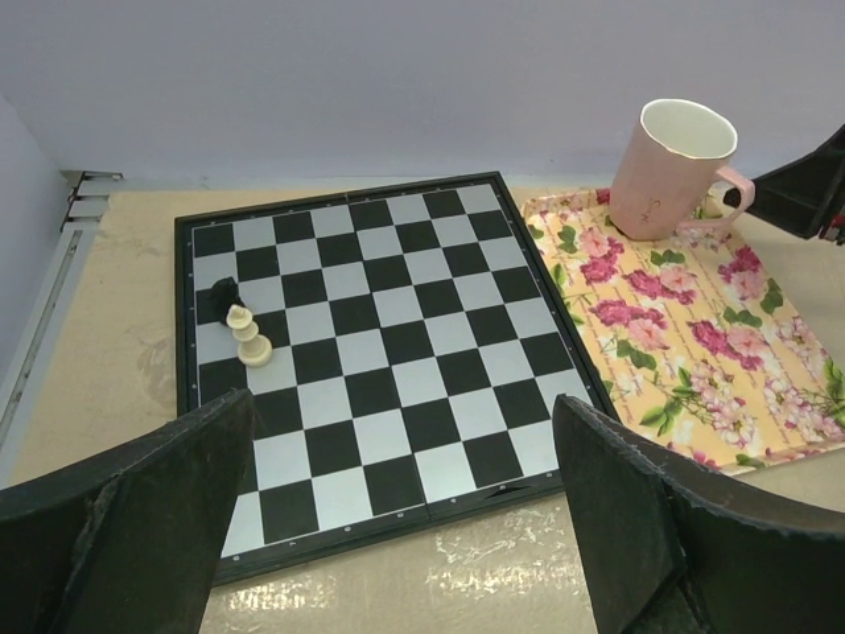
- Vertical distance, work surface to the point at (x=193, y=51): 0.12 m.
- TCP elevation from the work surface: 0.24 m.
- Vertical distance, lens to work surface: 0.38 m.
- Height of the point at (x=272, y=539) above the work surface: 0.02 m.
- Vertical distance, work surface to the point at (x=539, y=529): 0.00 m.
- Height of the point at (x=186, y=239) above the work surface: 0.02 m.
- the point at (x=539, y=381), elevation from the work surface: 0.02 m.
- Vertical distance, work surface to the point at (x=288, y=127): 0.04 m.
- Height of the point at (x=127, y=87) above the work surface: 0.08 m.
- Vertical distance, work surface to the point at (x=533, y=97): 0.08 m.
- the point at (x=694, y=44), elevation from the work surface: 0.14 m.
